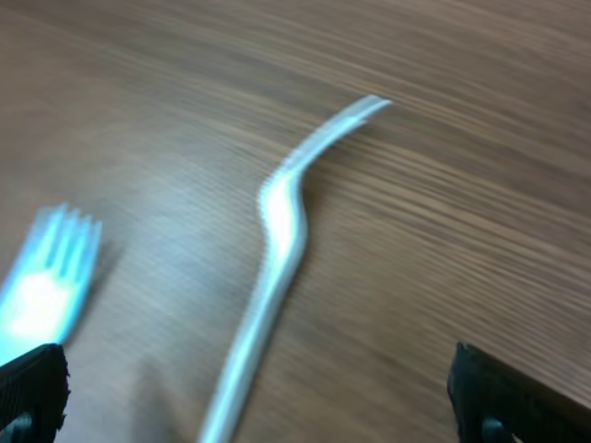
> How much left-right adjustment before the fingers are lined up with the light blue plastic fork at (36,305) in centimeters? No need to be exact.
8 cm left, more or less.
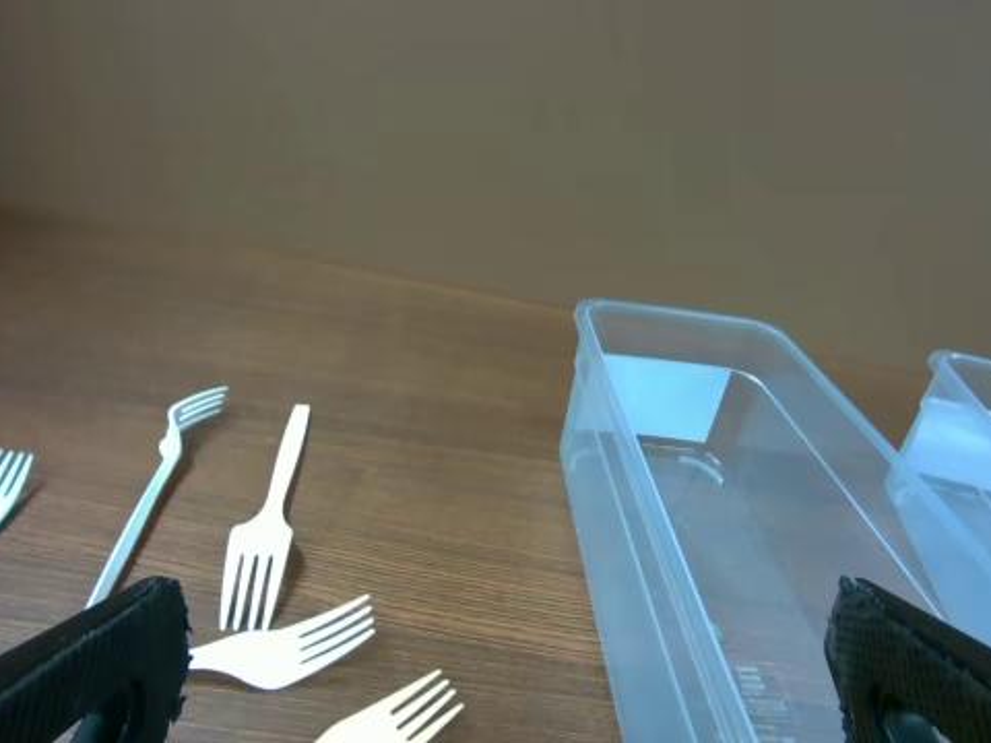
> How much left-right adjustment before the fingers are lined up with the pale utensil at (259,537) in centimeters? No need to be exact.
12 cm left, more or less.
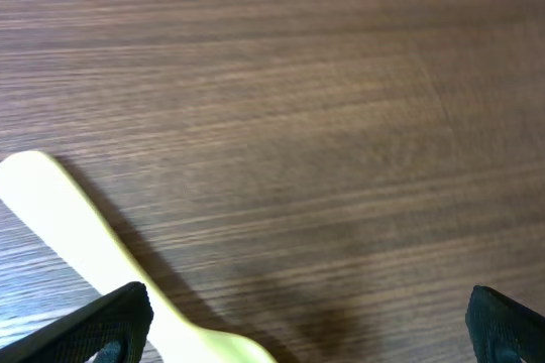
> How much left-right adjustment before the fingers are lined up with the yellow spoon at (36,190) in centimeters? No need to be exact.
11 cm left, more or less.
